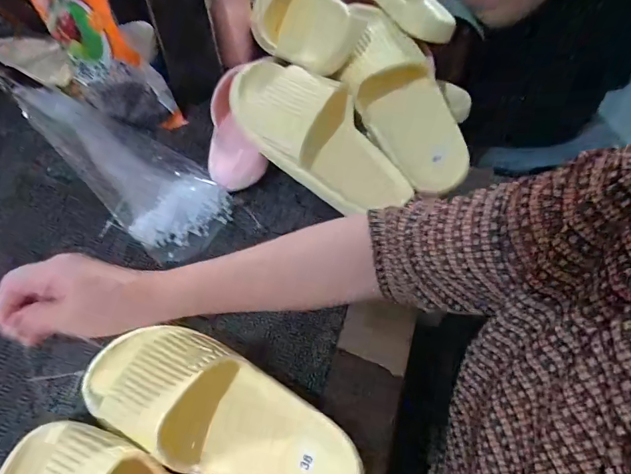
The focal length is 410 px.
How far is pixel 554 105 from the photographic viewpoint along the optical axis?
0.786 metres

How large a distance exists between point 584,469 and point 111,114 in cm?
64.1

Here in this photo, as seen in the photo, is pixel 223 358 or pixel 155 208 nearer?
pixel 223 358

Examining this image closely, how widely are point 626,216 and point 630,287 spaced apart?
37mm

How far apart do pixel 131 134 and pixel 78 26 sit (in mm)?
146

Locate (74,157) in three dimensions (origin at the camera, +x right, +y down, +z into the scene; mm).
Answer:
(-327, -108, 528)

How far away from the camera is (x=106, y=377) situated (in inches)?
14.24

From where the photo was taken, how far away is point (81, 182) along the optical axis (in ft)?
1.634

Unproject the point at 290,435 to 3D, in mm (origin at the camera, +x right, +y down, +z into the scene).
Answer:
(-22, 160, 333)

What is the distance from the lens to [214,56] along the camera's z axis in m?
0.604

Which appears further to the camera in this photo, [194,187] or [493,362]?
[194,187]

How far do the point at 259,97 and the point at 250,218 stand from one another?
5.60 inches

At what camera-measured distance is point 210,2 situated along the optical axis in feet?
1.904

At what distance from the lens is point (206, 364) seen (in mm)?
326

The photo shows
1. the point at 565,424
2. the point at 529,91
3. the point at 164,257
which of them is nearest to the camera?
the point at 565,424

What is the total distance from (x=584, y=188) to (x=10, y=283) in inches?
15.44

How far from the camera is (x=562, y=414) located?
0.238m

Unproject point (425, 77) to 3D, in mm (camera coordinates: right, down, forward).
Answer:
(131, -194, 502)

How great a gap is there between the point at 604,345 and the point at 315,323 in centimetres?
23.0

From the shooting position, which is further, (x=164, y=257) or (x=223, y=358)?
(x=164, y=257)

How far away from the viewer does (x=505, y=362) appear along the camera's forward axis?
12.49 inches

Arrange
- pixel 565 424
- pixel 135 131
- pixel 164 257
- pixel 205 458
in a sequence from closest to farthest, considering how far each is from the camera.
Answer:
pixel 565 424, pixel 205 458, pixel 164 257, pixel 135 131

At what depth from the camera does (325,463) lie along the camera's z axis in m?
0.324
